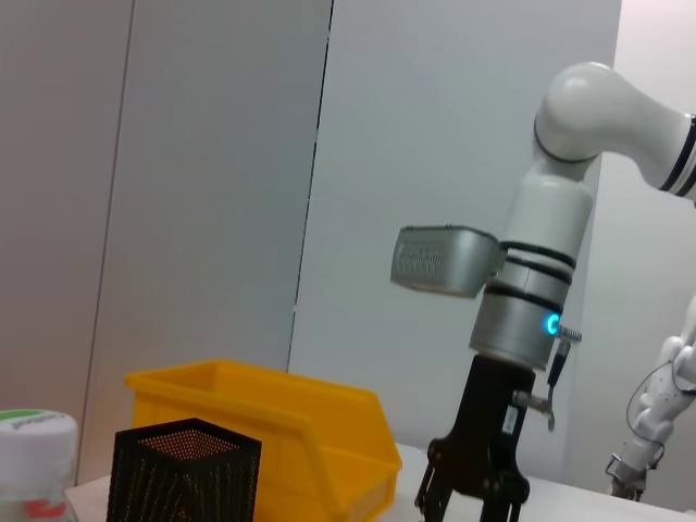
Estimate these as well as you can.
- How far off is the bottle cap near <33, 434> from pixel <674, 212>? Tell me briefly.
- ~242.0cm
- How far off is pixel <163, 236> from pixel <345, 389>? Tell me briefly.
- ~25.1cm
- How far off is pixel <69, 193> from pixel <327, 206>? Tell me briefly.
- ~45.6cm
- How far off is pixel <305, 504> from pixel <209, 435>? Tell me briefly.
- ~9.2cm
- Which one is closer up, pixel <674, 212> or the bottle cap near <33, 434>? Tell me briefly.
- Should be the bottle cap near <33, 434>.
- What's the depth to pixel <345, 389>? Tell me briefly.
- Somewhere near 62.9cm.
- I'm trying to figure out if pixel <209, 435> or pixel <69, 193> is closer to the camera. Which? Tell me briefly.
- Pixel <209, 435>.
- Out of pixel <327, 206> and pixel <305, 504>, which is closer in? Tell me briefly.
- The closer one is pixel <305, 504>.
